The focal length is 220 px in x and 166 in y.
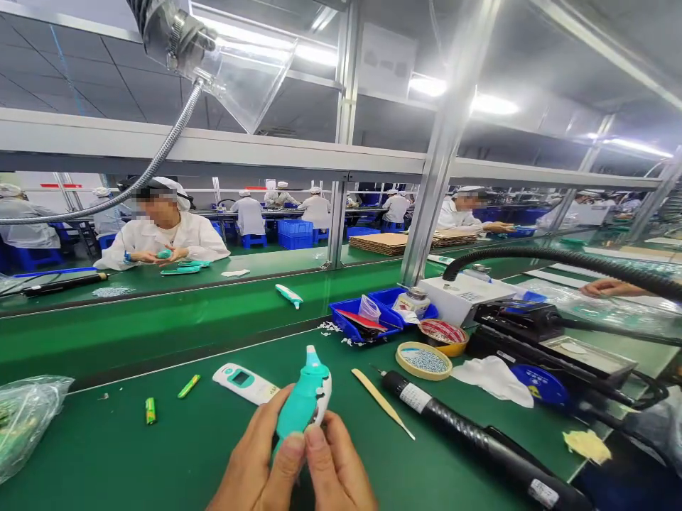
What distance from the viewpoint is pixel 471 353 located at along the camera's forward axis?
471mm

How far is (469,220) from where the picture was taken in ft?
7.042

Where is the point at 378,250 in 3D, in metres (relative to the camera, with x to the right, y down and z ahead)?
(0.183, -0.036, 1.227)

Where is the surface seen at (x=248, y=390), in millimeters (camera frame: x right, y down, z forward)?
(-139, 272, 311)

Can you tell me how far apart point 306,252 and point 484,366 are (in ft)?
2.779

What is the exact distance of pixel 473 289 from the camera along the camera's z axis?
603 mm

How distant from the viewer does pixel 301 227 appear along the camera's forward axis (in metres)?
3.337

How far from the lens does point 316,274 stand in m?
0.841

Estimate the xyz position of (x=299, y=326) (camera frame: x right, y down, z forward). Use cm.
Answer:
(-9.4, 21.0, 48.4)

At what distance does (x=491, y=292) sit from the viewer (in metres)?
0.603

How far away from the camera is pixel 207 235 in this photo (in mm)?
943

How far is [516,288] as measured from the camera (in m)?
0.752

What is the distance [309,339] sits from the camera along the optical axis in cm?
45.8
